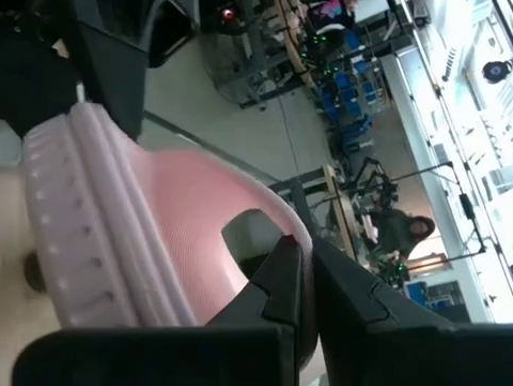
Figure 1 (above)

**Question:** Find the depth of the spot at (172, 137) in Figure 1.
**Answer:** ~8.2 feet.

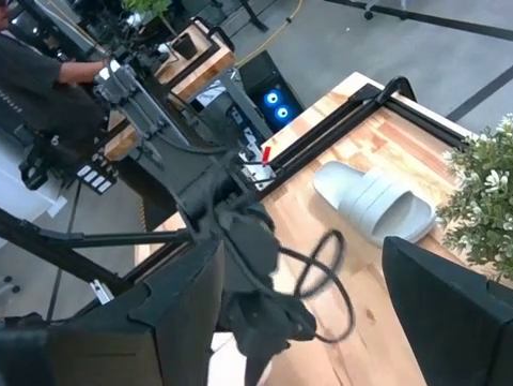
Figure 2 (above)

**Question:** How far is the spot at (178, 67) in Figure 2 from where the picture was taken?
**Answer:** ~6.1 feet.

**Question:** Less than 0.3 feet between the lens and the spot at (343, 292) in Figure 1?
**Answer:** Yes.

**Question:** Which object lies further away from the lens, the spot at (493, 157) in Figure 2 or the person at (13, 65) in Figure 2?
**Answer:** The person at (13, 65) in Figure 2.

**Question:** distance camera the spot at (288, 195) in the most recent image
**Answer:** ~2.5 feet.

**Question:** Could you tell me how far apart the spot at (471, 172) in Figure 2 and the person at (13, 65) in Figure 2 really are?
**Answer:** ~6.2 feet.

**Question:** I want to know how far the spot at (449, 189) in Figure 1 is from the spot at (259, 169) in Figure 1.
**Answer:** ~7.1 feet.

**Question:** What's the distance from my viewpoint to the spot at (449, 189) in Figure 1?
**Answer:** ~12.5 feet.

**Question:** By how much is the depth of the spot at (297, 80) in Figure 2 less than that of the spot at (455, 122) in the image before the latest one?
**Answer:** 5.7 feet.

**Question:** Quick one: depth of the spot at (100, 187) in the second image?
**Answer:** ~6.2 feet.

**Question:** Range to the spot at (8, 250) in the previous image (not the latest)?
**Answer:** ~1.4 feet.

